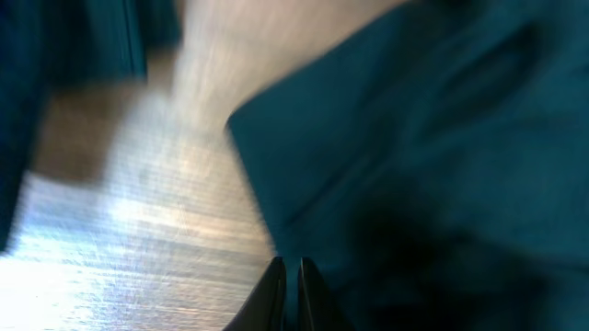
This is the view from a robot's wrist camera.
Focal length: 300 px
Does the dark garment at (414, 142) lie left or right of the jaws?

right

If we only count the gripper's forward direction, how far is the dark garment at (414, 142) from the fingertips?

~9.3 centimeters

In the gripper frame, what's the up/down move from the current aim to the dark garment at (414, 142)?

up: 0.7 centimeters

